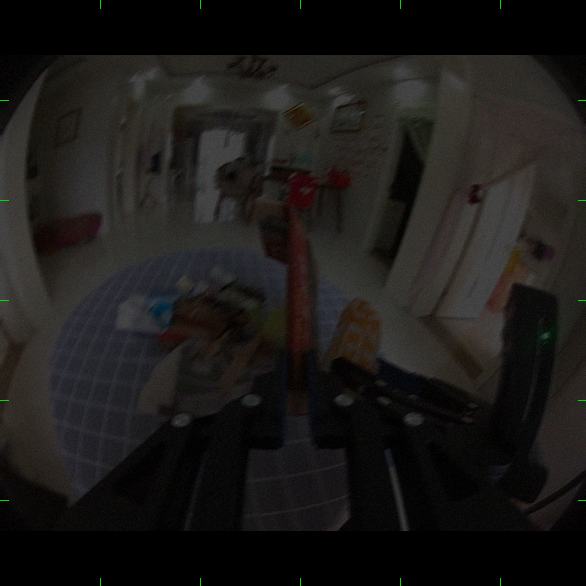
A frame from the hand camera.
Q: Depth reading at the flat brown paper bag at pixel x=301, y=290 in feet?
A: 0.5
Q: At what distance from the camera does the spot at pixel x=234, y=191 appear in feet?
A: 9.2
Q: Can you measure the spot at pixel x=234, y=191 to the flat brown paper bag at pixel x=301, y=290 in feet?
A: 10.4
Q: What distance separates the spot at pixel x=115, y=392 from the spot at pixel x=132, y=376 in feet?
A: 0.1
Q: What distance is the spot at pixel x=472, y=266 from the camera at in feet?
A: 5.0
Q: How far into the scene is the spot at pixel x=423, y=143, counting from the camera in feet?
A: 5.4
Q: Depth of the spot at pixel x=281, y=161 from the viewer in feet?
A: 12.7
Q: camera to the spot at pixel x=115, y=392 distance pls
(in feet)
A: 0.6
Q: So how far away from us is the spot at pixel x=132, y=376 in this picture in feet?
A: 0.7
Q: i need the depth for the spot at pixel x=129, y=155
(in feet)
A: 7.7
